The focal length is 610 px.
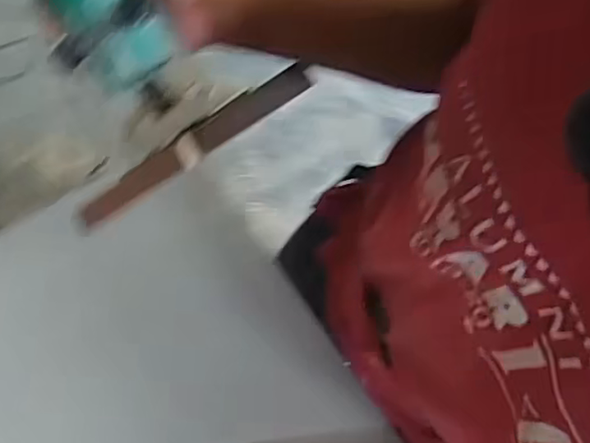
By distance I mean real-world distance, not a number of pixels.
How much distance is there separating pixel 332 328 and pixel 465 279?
0.33 m

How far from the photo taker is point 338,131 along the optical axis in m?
1.54

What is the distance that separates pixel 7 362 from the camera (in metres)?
0.70

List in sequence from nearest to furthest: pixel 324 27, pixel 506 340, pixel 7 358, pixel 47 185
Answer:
pixel 506 340, pixel 324 27, pixel 7 358, pixel 47 185

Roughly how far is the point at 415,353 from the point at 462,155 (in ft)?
0.55

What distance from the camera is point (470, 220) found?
0.30m

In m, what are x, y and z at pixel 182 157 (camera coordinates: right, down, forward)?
(-0.081, -0.047, 0.426)

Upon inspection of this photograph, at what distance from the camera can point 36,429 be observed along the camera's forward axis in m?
0.71

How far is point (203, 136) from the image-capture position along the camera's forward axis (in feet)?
1.38

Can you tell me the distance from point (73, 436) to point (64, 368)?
76 millimetres

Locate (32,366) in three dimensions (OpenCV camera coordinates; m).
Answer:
(-0.313, 0.171, 0.712)

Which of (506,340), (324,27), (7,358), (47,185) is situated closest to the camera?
(506,340)

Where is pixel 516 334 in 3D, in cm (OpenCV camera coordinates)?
(10.2, 5.1, 31.7)

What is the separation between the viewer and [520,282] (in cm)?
29.3

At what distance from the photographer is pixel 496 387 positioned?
0.35 metres

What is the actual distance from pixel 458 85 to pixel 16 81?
4.869 feet

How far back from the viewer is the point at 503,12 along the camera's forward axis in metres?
0.28

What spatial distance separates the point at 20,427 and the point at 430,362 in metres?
0.52

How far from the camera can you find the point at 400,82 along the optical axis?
0.49m

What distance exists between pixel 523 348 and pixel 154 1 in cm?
29.5

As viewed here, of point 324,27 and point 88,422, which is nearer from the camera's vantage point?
point 324,27

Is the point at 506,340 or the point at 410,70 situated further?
the point at 410,70
